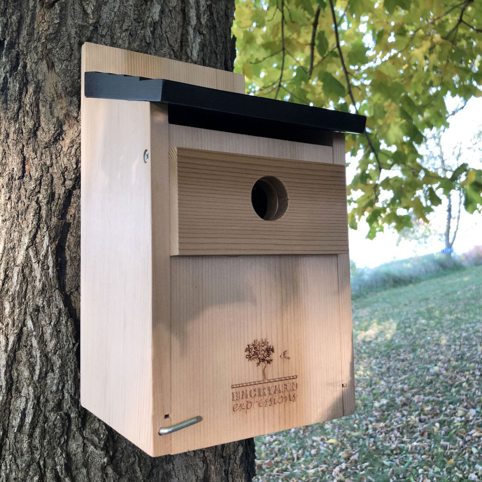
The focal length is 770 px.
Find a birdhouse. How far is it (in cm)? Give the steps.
Location: (210, 254)
Edge pixels: (181, 63), (236, 439)
Span in the image = √((236 − 181)² + (439 − 63)²) = 380 px
Real span ≈ 31.5 cm
Distance = focal length × real span ÷ span in the image = 770 × 31.5 ÷ 380 = 63.8 cm
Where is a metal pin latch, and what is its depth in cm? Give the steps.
Location: (180, 425)
Edge pixels: (159, 433), (202, 417)
Span in the image = √((202 − 159)² + (433 − 417)²) = 46 px
Real span ≈ 3.5 cm
Distance = focal length × real span ÷ span in the image = 770 × 3.5 ÷ 46 = 58.6 cm
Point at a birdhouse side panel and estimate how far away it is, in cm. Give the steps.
Location: (116, 267)
Edge pixels: (114, 100), (121, 433)
Span in the image = √((121 − 114)² + (433 − 100)²) = 333 px
Real span ≈ 28.2 cm
Distance = focal length × real span ÷ span in the image = 770 × 28.2 ÷ 333 = 65.2 cm
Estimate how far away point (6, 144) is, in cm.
76.5
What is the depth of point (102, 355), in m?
0.679
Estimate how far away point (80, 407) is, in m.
0.741
